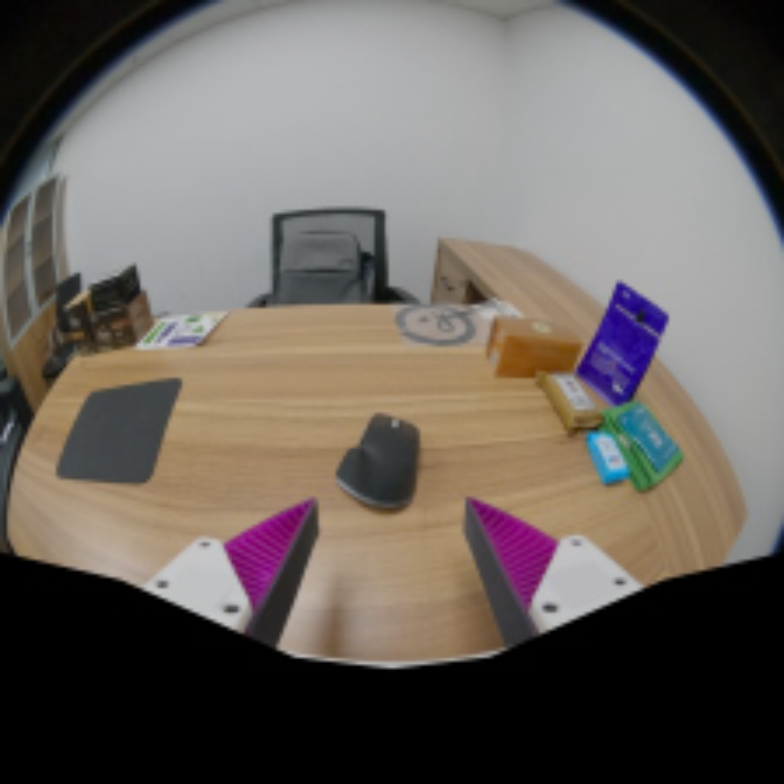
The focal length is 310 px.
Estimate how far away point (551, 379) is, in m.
0.43
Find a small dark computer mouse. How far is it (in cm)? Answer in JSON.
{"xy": [379, 470], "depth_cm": 28.7}
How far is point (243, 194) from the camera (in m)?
1.27
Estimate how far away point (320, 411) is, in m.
0.39
